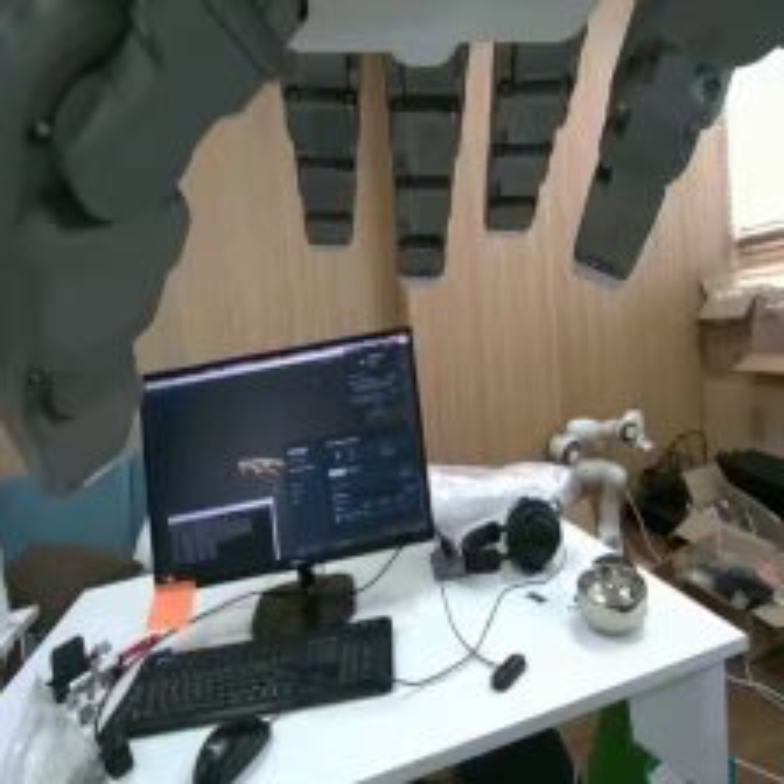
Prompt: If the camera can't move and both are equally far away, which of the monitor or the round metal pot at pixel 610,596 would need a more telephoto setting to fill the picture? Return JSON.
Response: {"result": "the round metal pot"}

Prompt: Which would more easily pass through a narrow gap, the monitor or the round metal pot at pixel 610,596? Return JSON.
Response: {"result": "the round metal pot"}

